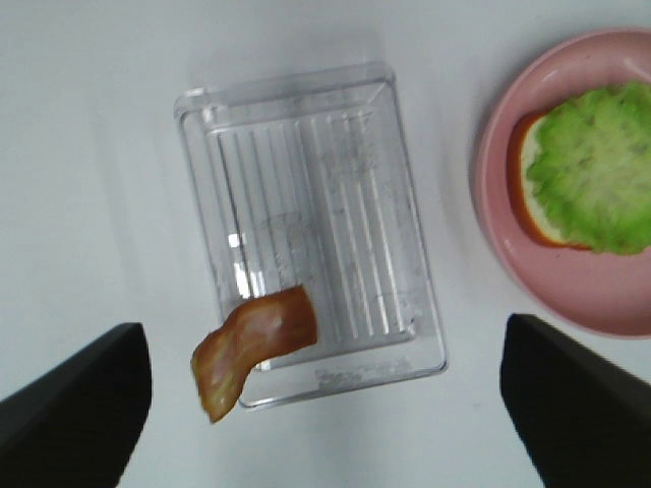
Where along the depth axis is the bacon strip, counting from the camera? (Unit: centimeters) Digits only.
33.6
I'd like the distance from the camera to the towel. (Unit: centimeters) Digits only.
not visible
